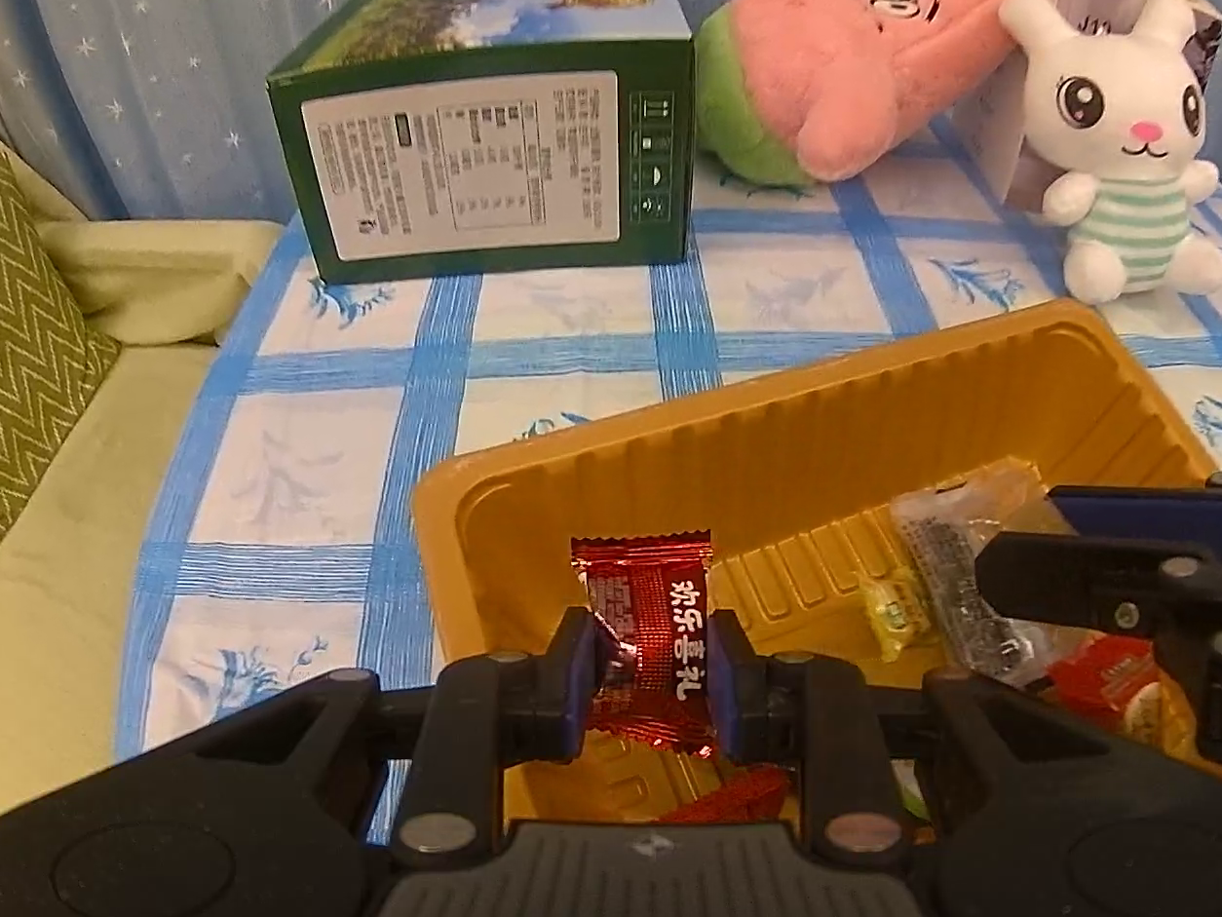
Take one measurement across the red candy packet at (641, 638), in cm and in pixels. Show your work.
Actual size ≈ 4.4 cm
Endpoints: (641, 537), (642, 741)
Apparent size = sqrt((642 - 641)^2 + (741 - 537)^2) = 204 px
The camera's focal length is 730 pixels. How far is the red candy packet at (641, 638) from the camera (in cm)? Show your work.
Depth = focal length * actual size / apparent size = 730 * 4.4 / 204 = 15.7 cm
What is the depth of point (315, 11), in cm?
62.5
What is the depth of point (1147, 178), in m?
0.317
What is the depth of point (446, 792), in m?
0.066
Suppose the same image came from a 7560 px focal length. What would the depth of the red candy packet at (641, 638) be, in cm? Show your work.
Depth = focal length * actual size / apparent size = 7560 * 4.4 / 204 = 163.1 cm
